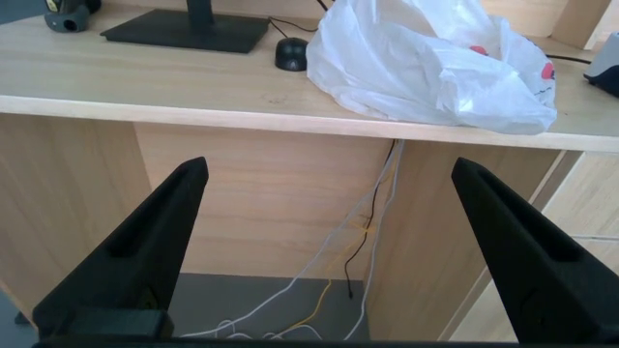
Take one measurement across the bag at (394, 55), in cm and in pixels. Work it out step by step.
Physical span ≈ 29.2 cm
Opposite edges: (308, 45), (555, 74)
Span in pixels = √((555 - 308)² + (74 - 45)²) = 249 px
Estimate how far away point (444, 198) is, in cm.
59.1
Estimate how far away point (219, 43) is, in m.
0.464
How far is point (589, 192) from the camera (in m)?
0.383
